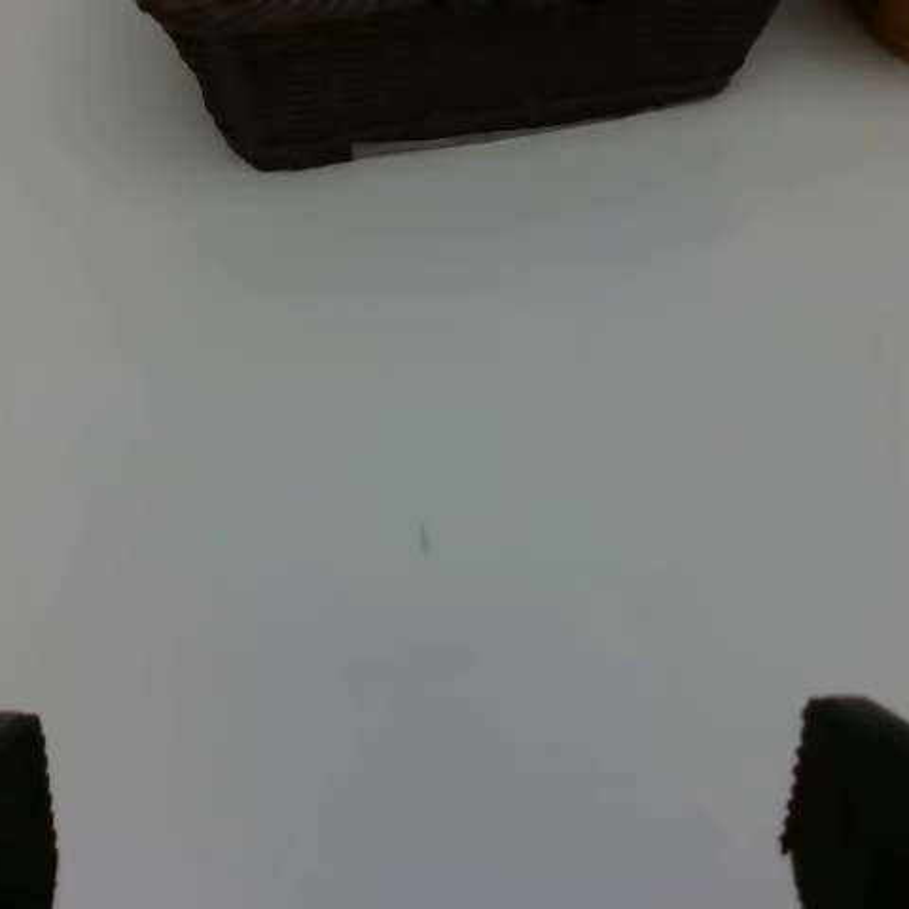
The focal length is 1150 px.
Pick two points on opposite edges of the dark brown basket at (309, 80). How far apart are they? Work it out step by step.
Actual span: about 23.7 cm
Edges: (201, 85), (726, 85)
Span in the image = 726 - 201 = 525 px
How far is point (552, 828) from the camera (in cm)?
34.9
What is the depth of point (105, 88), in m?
0.54
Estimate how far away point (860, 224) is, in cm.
49.2
